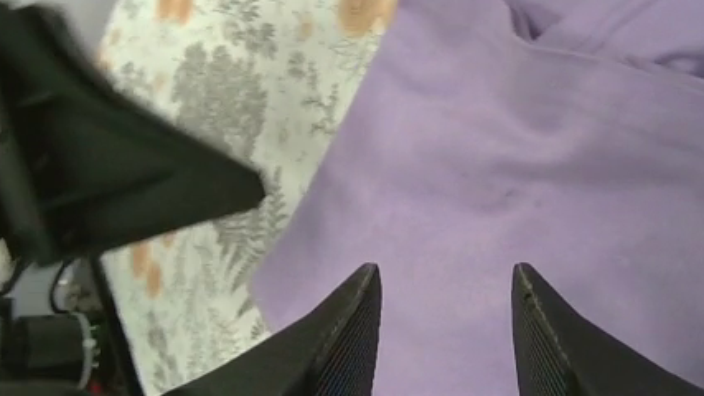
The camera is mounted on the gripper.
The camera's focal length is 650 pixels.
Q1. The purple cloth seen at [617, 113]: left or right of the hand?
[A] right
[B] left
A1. A

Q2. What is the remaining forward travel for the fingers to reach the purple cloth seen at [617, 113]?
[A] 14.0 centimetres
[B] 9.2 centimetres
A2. B

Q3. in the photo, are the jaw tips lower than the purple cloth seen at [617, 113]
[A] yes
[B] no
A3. A

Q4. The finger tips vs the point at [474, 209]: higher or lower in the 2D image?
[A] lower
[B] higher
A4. A

